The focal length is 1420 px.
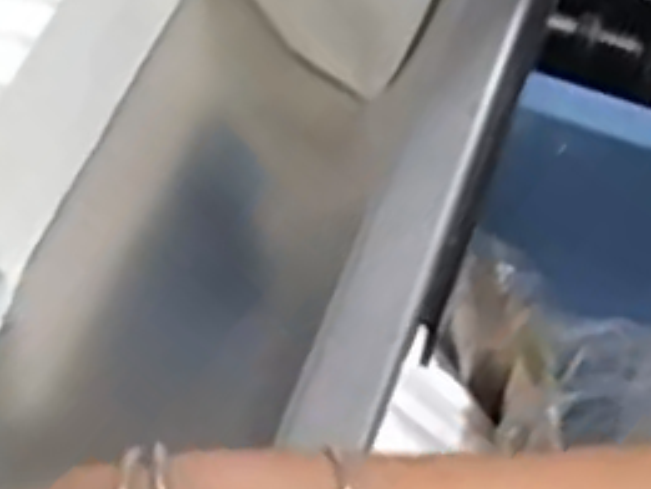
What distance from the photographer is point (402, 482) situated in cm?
39.1

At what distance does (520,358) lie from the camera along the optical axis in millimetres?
826

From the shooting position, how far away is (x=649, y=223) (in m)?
0.801

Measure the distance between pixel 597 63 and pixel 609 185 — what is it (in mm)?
150

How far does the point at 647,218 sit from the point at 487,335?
115 millimetres

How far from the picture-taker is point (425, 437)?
86.6 centimetres

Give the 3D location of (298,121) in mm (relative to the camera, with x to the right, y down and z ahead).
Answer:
(-14, -62, 707)

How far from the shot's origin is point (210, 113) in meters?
0.792

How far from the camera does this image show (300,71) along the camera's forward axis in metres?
0.676

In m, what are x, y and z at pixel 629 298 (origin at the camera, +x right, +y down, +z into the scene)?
(0.173, 0.030, 0.819)

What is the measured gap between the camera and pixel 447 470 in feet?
1.293

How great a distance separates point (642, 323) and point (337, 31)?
290 millimetres

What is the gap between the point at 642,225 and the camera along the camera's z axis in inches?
31.58

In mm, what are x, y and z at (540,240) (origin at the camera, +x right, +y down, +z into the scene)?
(123, -2, 822)

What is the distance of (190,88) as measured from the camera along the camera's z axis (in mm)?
783
